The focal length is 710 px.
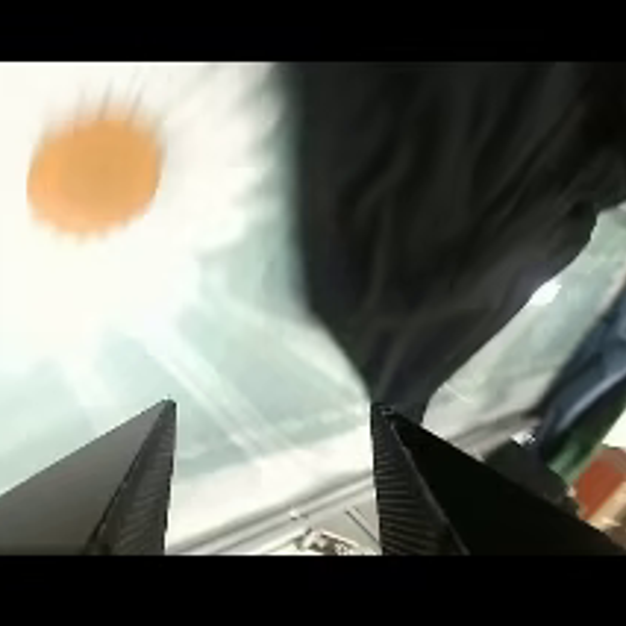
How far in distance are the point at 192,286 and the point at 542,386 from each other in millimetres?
539

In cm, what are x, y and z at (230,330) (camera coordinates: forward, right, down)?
(25.5, -3.0, 0.6)

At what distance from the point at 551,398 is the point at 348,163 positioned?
1.858 feet

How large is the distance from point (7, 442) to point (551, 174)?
302 millimetres

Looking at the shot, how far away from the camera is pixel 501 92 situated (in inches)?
11.48

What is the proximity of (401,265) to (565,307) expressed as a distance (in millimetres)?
299

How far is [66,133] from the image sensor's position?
0.159m

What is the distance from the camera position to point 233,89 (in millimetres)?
189

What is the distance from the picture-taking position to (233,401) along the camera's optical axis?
287mm

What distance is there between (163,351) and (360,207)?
0.303 feet

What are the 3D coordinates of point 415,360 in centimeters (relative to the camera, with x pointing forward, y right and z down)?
(40.8, 5.9, 2.7)

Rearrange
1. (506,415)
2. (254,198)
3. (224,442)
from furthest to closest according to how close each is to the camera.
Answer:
(506,415), (224,442), (254,198)

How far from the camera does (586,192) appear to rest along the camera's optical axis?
439 millimetres

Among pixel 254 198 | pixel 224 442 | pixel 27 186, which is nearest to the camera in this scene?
pixel 27 186

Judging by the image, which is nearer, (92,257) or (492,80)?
(92,257)

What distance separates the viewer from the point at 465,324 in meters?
0.432

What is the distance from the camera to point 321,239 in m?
0.262

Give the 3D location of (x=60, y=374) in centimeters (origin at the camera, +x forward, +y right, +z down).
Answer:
(20.4, -7.4, 1.8)

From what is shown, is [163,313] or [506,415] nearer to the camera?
[163,313]

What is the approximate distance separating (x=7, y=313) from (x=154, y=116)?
2.42 inches

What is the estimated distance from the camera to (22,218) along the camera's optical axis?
0.163 meters

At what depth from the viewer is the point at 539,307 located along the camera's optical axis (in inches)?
20.49
